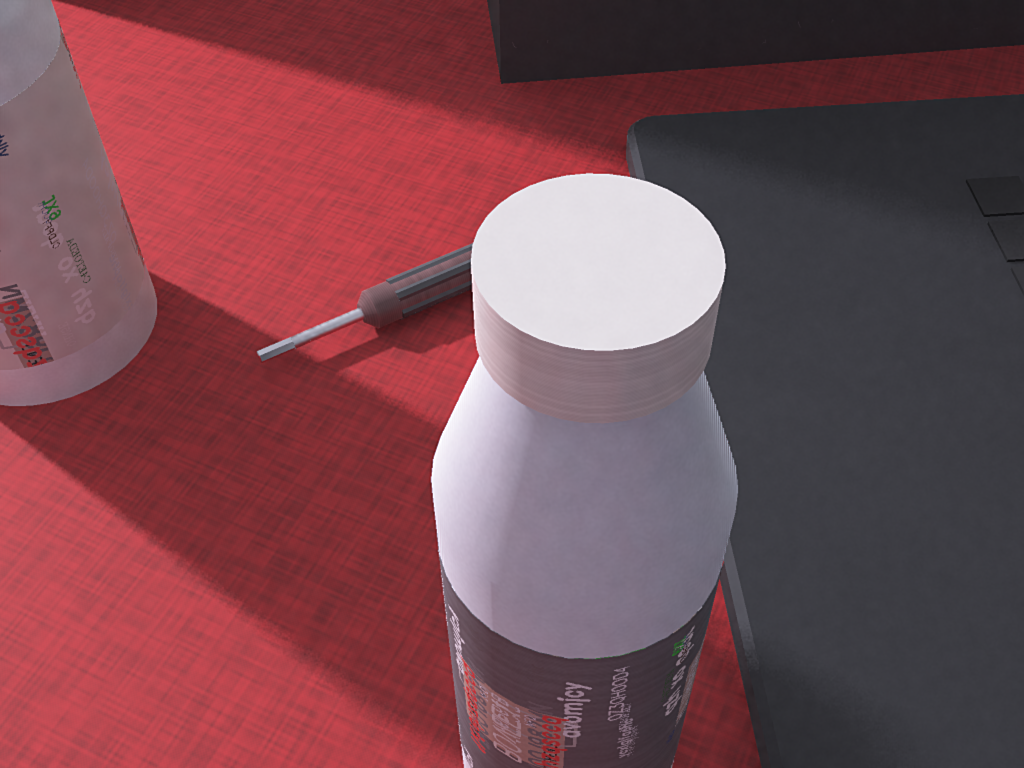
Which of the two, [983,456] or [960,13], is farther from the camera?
[960,13]

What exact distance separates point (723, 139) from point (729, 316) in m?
0.077

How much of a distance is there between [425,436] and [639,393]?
6.82 inches

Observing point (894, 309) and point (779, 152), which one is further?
point (779, 152)

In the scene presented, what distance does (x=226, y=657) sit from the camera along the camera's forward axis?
10.29 inches

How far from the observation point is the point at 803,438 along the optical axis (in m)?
0.285

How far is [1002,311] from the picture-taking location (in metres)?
0.311

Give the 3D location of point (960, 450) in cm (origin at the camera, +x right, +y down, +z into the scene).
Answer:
(11.0, 1.6, 28.2)

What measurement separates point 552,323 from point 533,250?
0.012m

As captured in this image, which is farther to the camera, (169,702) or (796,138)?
(796,138)

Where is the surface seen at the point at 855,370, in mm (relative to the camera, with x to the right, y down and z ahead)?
(90, -4, 299)

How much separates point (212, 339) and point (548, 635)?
0.192 metres

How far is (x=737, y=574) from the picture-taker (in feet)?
0.854

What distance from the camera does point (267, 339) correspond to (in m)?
0.324

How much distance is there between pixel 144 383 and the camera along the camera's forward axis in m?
0.314

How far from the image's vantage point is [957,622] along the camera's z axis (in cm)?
25.2

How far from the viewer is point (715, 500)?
0.157 metres
